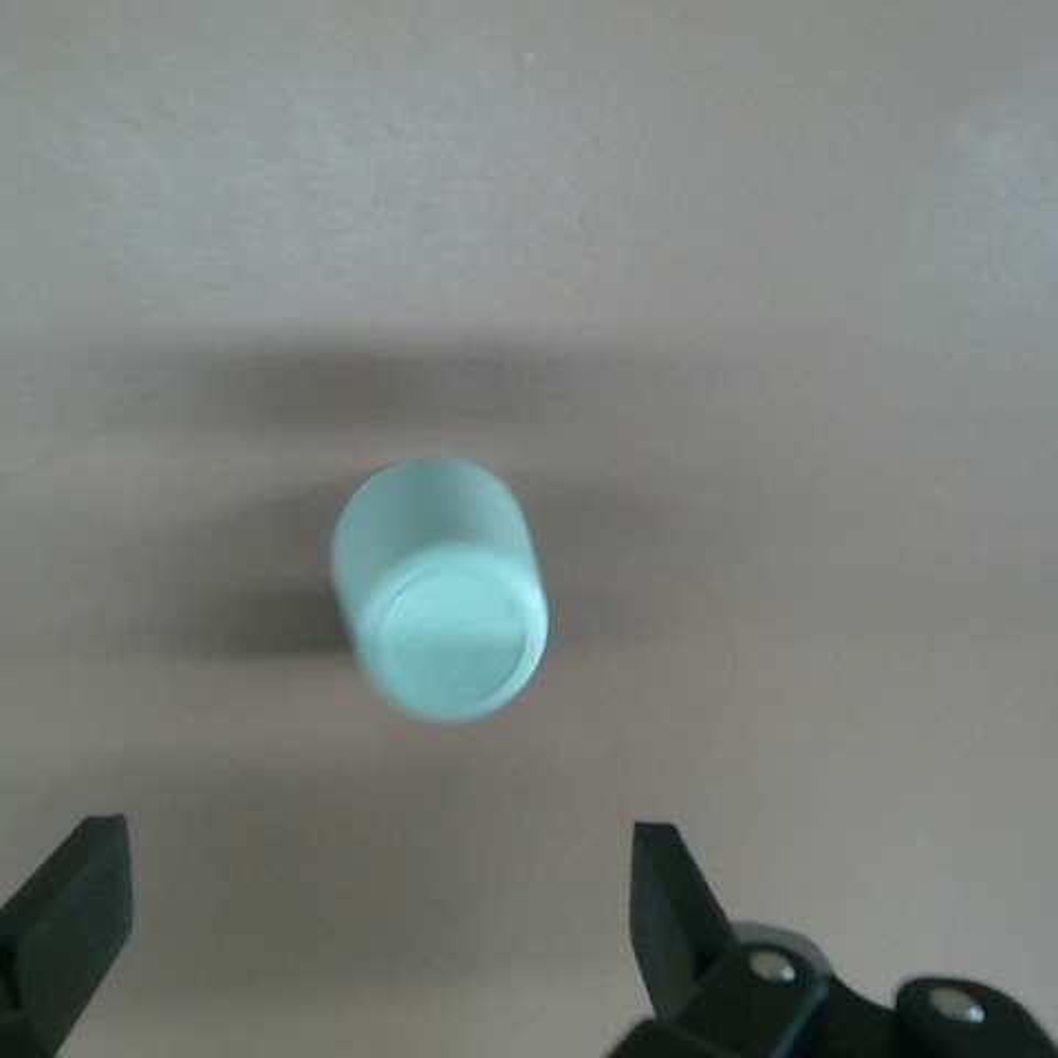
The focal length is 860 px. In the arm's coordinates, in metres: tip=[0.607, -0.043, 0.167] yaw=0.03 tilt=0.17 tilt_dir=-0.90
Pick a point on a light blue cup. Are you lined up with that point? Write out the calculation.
Light blue cup: pixel (437, 585)
Where the gripper would land: (374, 663)
Error right in the image ≈ 0.019 m
Error up in the image ≈ 0.022 m
Image right, in the arm's axes = (cos(yaw), sin(yaw)) = (cos(0.03), sin(0.03)) = (1.000, 0.030)
Image up, in the arm's axes = (-sin(yaw), cos(yaw)) = (-0.030, 1.000)
Move = error right * image right + error up * image up = 0.019 * (1.000, 0.030) + 0.022 * (-0.030, 1.000) = (0.018, 0.023) m
Target = tip + move = (0.607, -0.043) + (0.018, 0.023) = (0.625, -0.020) m
Distance to move = sqrt(0.018^2 + 0.023^2) = 0.029 m
Lined up (within 0.02 m)? 0.029 >= 0.02, so no
